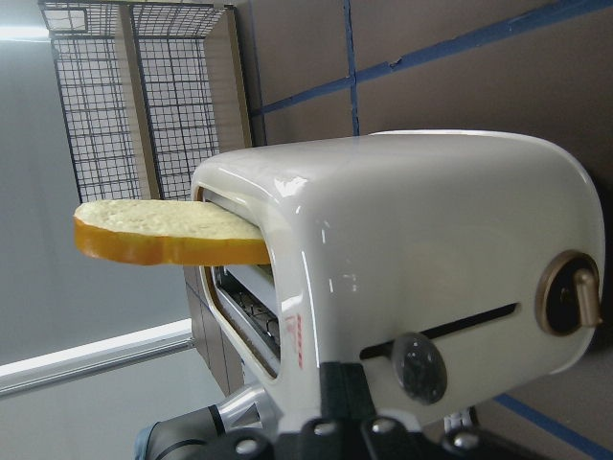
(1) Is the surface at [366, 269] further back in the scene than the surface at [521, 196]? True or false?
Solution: false
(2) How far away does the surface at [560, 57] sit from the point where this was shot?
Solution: 22.8 centimetres
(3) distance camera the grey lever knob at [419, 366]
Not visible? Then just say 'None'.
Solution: 15.9 centimetres
